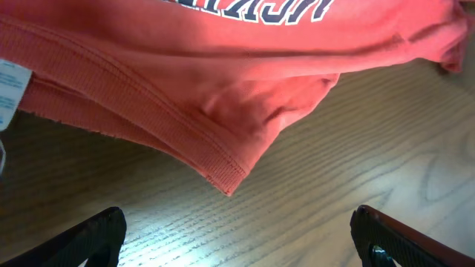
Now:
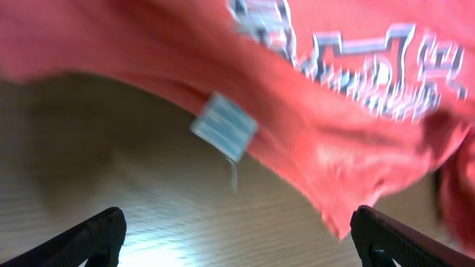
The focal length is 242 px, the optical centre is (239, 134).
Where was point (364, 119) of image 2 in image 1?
[242, 39]
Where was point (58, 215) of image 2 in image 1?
out of view
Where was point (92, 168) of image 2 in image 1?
out of view
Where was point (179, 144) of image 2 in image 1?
out of view
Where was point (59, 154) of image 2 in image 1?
out of view
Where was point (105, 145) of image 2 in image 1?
out of view
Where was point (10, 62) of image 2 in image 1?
out of view
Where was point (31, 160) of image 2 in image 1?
out of view
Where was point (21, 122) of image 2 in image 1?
out of view
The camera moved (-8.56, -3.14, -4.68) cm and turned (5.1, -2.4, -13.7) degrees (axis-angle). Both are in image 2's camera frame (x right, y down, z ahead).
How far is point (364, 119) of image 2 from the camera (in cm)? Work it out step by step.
Match in image 1: (242, 39)
Lens distortion: small
Without the rotation = (242, 39) rotated by (-5.1, 2.4, 13.7) degrees = (271, 67)
Disparity in x = 271 - 364 = -93 px
Pixels from centre = 271 - 239 = 32 px
Depth = (focal length · move right - pixels from centre · move ahead) / disparity = (242 · (-8.56) - 32 · (-4.68)) / (-93) = (-2071.52 - (-149.76)) / (-93) = -1921.76 / (-93) = 20.7 cm
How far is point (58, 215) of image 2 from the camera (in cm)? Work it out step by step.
Match in image 1: out of view, so can't triangulate
Depth by eye ≈ 11.6 cm
